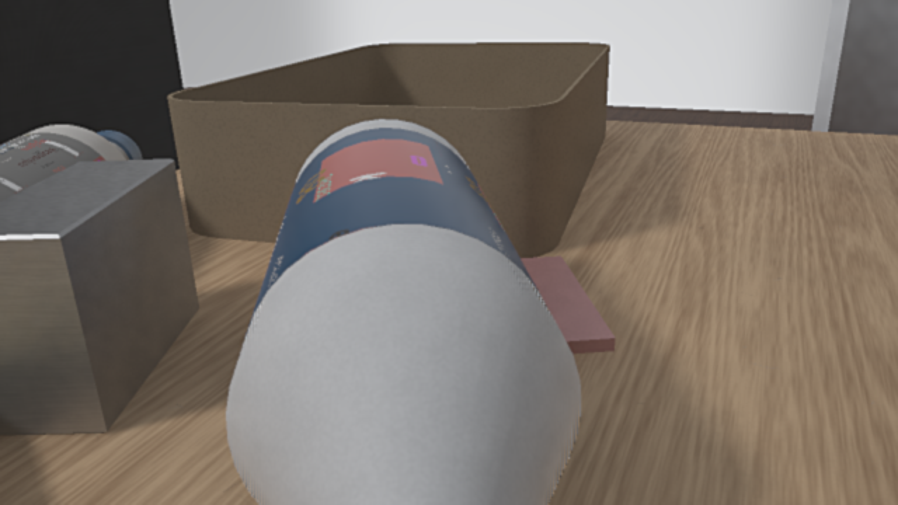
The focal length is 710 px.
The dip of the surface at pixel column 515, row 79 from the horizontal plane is 90 deg.
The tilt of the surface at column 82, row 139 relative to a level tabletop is 31 deg.
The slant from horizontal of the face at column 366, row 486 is 39 deg.
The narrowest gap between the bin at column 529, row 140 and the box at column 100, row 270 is 70 millimeters.
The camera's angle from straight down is 69 deg.
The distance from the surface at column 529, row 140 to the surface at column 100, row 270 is 163 millimeters.
